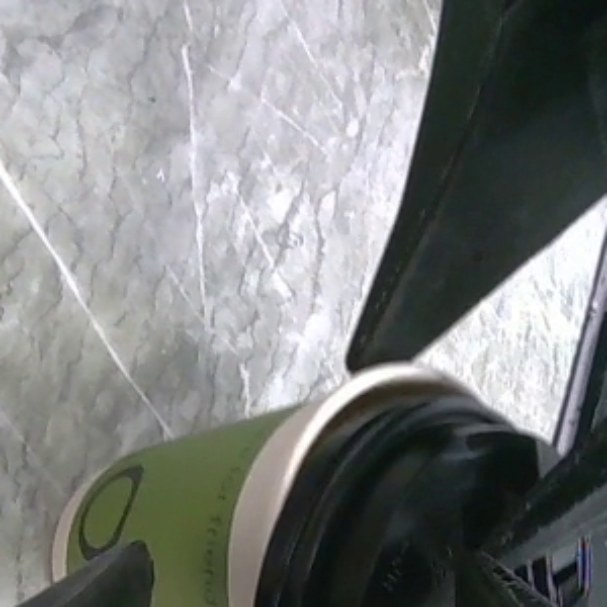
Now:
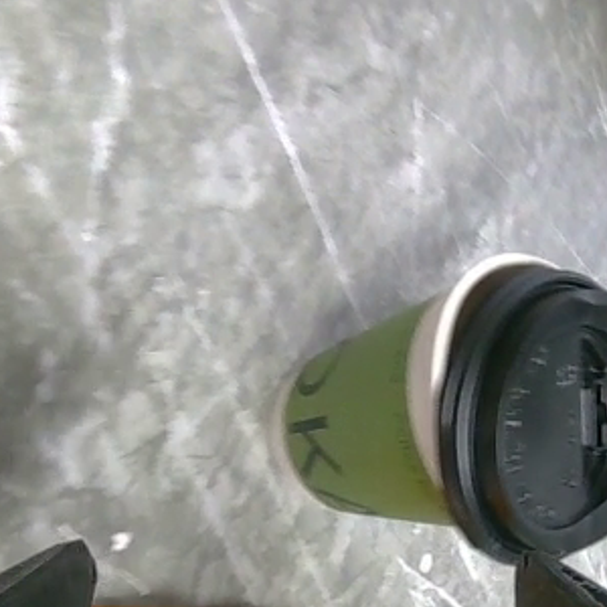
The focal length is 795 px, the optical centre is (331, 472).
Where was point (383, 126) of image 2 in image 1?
[136, 93]
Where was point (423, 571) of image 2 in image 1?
out of view
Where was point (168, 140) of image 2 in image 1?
out of view
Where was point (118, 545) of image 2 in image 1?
out of view
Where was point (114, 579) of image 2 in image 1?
out of view
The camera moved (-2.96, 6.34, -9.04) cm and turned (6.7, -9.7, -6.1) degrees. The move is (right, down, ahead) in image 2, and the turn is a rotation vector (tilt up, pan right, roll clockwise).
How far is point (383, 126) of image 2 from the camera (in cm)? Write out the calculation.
Same point in image 1: (136, 93)
Lens distortion: small
Without the rotation = (136, 93) rotated by (-6.7, 9.7, 6.1) degrees = (313, 198)
Shift in y = 198 - 126 = 72 px
Pixels from centre = 198 - 472 = -274 px
Depth = (focal length × move down - pixels from centre × move ahead) / shift = (795 × 6.34 - (-274) × (-9.04)) / 72 = (5040.3 - 2476.96) / 72 = 2563.34 / 72 = 35.6 cm
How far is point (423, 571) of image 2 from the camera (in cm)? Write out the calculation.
Same point in image 1: out of view, so can't triangulate
Depth by eye ≈ 35.5 cm
